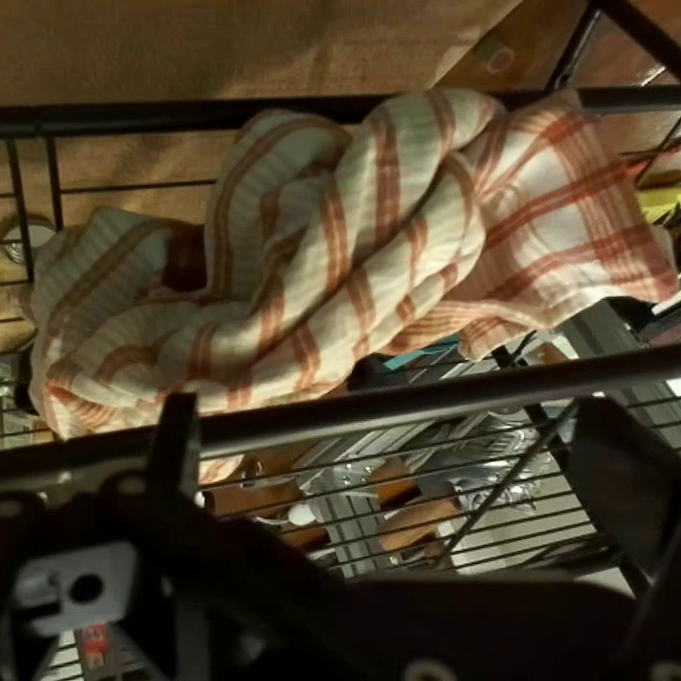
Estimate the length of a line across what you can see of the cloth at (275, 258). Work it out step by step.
Physical span ~ 28.4 cm
Edge pixels: (34, 318), (624, 172)
Span in the image = sqrt((624 - 34)**2 + (318 - 172)**2) = 608 px
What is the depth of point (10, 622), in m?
0.090
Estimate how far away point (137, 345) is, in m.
0.299
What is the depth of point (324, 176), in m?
0.286
